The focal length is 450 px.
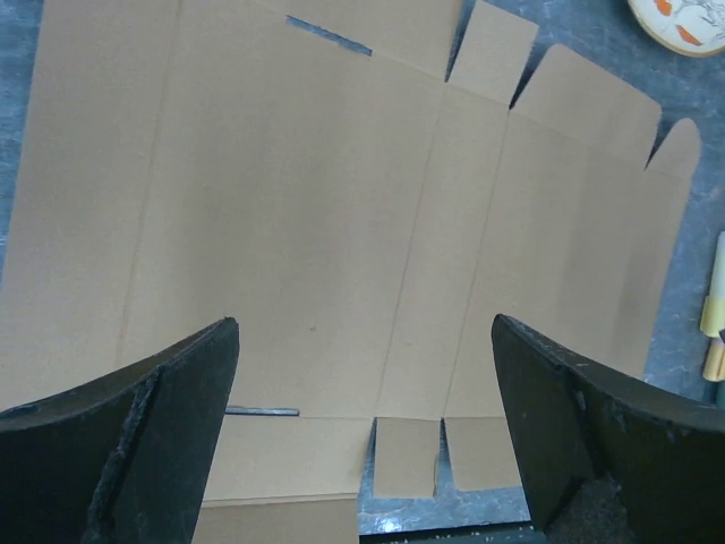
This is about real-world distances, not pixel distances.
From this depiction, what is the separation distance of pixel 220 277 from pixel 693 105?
19.13 inches

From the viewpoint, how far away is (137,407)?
8.6 cm

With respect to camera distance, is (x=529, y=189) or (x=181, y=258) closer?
(x=181, y=258)

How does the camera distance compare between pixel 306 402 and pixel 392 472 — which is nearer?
pixel 306 402

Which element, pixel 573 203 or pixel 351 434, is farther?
pixel 573 203

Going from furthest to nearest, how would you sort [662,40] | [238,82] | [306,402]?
1. [662,40]
2. [306,402]
3. [238,82]

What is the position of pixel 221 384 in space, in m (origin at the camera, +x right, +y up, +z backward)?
(-0.044, -0.034, -0.133)

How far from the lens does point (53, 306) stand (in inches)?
9.66

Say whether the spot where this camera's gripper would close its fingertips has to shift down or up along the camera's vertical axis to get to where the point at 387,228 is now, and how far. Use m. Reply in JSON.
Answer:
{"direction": "up", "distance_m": 0.051}

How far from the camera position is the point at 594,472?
83 mm

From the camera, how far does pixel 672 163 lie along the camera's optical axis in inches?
17.49

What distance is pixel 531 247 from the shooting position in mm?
382

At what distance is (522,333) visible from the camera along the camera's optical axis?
124 millimetres

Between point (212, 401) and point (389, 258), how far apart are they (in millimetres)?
216

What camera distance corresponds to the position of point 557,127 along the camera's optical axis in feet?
1.24

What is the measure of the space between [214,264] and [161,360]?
182 mm

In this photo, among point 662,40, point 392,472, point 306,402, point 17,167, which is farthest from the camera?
point 662,40

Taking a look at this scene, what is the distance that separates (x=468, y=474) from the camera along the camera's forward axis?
37.5 cm

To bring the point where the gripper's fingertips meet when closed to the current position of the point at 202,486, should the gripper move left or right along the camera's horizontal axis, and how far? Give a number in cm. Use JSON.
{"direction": "left", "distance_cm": 4.3}

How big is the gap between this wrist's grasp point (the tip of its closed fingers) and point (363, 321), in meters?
0.18

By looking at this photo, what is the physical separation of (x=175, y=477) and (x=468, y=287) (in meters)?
0.29

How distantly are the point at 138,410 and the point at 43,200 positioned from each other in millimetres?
210

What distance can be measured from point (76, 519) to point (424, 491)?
0.34m

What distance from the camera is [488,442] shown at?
0.39m

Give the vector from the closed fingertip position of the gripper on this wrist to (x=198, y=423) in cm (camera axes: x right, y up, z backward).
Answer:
(-4.3, -2.1, 3.3)

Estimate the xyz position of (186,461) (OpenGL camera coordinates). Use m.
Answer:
(-0.045, -0.046, -0.108)

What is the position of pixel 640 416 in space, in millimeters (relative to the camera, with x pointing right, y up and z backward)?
(43, -23, -70)
